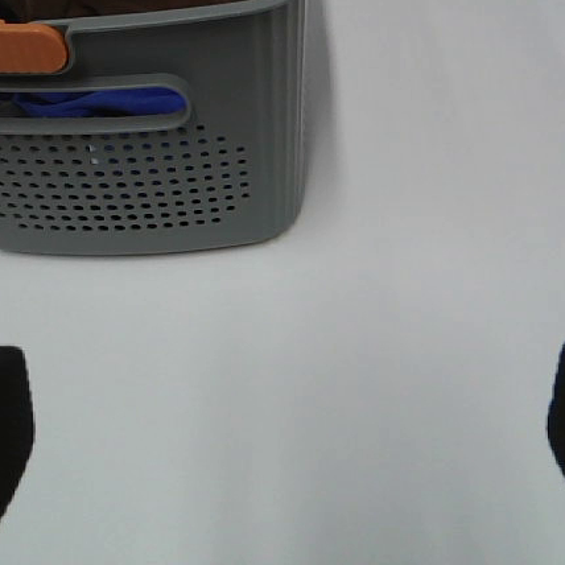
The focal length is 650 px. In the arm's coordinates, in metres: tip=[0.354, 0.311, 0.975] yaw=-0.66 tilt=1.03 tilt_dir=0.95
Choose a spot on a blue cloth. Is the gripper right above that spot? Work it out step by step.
Blue cloth: at (98, 102)
Going straight down, the gripper lands: below the picture
Offset right in the picture ~ -0.107 m
Offset up in the picture ~ 0.214 m
Picture right, in the arm's axes = (cos(yaw), sin(yaw)) = (cos(-0.66), sin(-0.66)) = (0.790, -0.613)
Picture up, in the arm's axes = (-sin(yaw), cos(yaw)) = (0.613, 0.790)
Move = offset right * picture right + offset up * picture up = -0.107 * (0.790, -0.613) + 0.214 * (0.613, 0.790) = (0.047, 0.235) m
Goal = tip + move = (0.354, 0.311) + (0.047, 0.235) = (0.401, 0.546) m
Length of the move = sqrt(0.047**2 + 0.235**2) = 0.240 m
Lined up (within 0.02 m)? 0.240 >= 0.02, so no
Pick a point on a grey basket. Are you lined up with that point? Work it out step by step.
Grey basket: at (137, 196)
Going straight down, the gripper lands: below the picture
Offset right in the picture ~ -0.099 m
Offset up in the picture ~ 0.206 m
Picture right, in the arm's axes = (cos(yaw), sin(yaw)) = (cos(-0.66), sin(-0.66)) = (0.790, -0.613)
Picture up, in the arm's axes = (-sin(yaw), cos(yaw)) = (0.613, 0.790)
Move = offset right * picture right + offset up * picture up = -0.099 * (0.790, -0.613) + 0.206 * (0.613, 0.790) = (0.048, 0.223) m
Goal = tip + move = (0.354, 0.311) + (0.048, 0.223) = (0.402, 0.534) m
Length of the move = sqrt(0.048**2 + 0.223**2) = 0.228 m
Lined up (within 0.02 m)? 0.228 >= 0.02, so no
